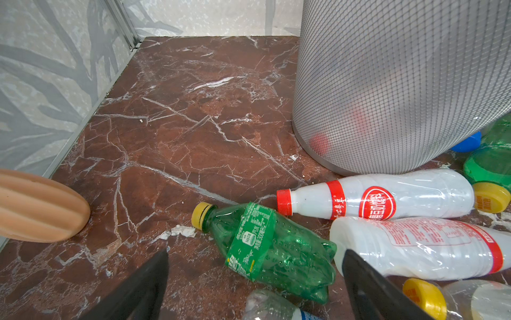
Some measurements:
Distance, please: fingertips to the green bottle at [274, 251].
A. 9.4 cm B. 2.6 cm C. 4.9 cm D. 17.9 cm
A
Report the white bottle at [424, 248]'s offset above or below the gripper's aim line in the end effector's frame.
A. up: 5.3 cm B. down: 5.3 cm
B
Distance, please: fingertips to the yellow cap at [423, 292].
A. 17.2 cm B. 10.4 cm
A
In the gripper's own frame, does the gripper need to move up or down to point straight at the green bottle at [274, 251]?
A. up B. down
B
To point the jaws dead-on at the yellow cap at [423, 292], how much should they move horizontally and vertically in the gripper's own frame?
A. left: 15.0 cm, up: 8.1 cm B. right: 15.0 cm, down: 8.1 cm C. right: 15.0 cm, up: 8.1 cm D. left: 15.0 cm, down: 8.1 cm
B
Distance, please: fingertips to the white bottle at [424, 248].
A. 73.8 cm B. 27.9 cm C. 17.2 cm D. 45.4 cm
C
